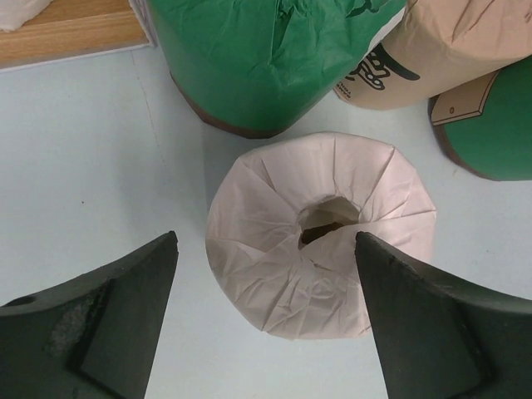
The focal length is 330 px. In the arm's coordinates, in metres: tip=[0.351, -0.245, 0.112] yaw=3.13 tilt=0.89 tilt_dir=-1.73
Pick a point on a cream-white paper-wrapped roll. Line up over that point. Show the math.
Cream-white paper-wrapped roll: pixel (294, 199)
Going straight down, the gripper lands at: (264, 240)
Offset right in the image ≈ 0.012 m
Offset up in the image ≈ 0.019 m
Image right, in the arm's axes = (cos(yaw), sin(yaw)) = (cos(3.13), sin(3.13)) = (-1.000, 0.012)
Image up, in the arm's axes = (-sin(yaw), cos(yaw)) = (-0.012, -1.000)
Move = offset right × image right + offset up × image up = 0.012 × (-1.000, 0.012) + 0.019 × (-0.012, -1.000) = (-0.012, -0.019) m
Target = tip + move = (0.351, -0.245) + (-0.012, -0.019) = (0.339, -0.264) m
Distance to move = √((-0.012)² + (-0.019)²) = 0.022 m
Lined up before moving (within 0.02 m)? 0.022 ≥ 0.02, so no
